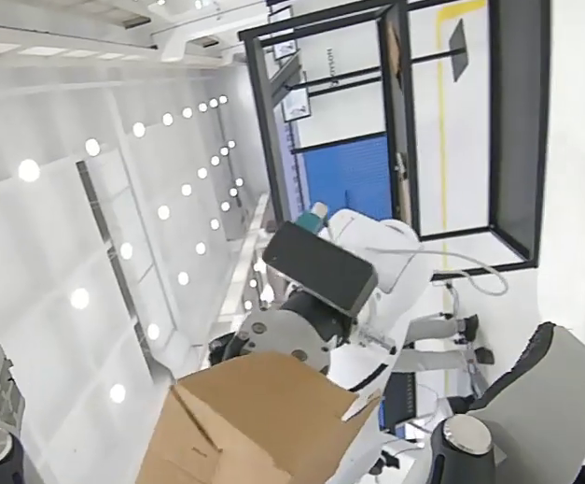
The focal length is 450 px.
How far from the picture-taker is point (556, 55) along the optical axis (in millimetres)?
512

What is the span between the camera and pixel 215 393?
0.744 feet

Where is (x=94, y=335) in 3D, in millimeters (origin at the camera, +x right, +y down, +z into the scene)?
(-1992, 919, 4198)

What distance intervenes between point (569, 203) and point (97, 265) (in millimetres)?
4520

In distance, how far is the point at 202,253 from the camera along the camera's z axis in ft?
20.156

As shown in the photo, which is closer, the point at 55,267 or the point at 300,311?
the point at 300,311

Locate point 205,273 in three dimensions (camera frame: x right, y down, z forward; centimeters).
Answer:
(-126.8, 43.4, 614.1)

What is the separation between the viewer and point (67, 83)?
14.750ft

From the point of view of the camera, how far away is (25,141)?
391.8 cm

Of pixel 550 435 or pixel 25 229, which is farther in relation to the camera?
pixel 25 229

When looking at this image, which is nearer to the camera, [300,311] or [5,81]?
[300,311]

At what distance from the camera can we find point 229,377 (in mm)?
249

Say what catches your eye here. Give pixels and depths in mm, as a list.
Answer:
- carton (250, 454): 202 mm

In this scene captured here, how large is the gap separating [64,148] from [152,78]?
192.9 centimetres

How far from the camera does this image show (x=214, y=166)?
21.629ft

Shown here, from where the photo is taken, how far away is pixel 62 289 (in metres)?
3.963

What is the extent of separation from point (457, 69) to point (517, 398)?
10.309 ft

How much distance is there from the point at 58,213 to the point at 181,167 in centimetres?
215.7
